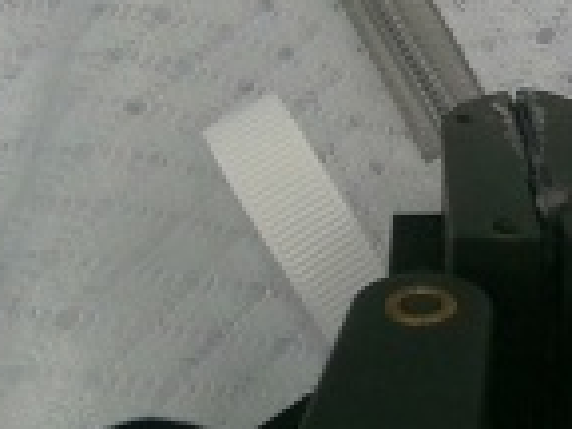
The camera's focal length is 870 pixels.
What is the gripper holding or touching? Nothing clearly visible in its grip
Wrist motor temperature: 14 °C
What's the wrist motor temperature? 14 °C
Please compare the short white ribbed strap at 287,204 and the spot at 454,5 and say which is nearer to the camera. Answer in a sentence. Depth-wise, of the short white ribbed strap at 287,204 and the spot at 454,5, the nearer is the short white ribbed strap at 287,204.
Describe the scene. A pale, speckled surface fills most of the view, with a white ribbed strip lying diagonally across it. Dark gripper parts cover the right side and bottom edge. Near the top is a greyish, translucent-looking strip with a ridged line along its middle.
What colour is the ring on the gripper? Brass or gold
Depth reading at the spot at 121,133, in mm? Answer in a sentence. Relative to the camera, the spot at 121,133 sits at a depth of 109 mm.
